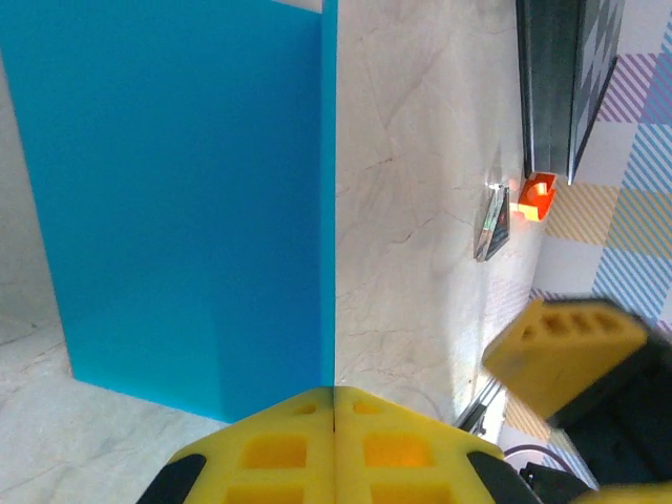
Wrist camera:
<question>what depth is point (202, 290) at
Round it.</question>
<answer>12 centimetres</answer>
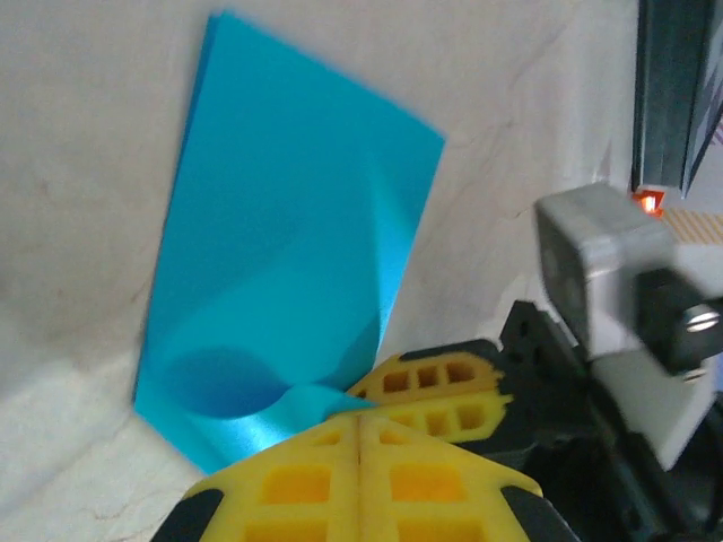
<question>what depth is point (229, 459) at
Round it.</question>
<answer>13 centimetres</answer>
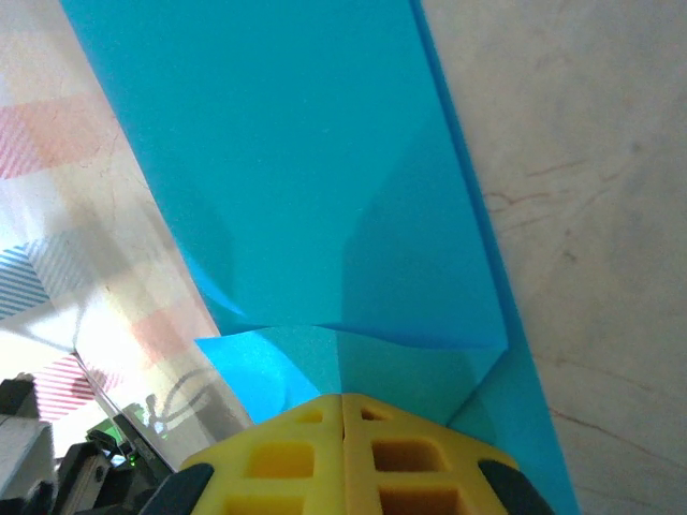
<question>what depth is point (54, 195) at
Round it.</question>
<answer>24 centimetres</answer>
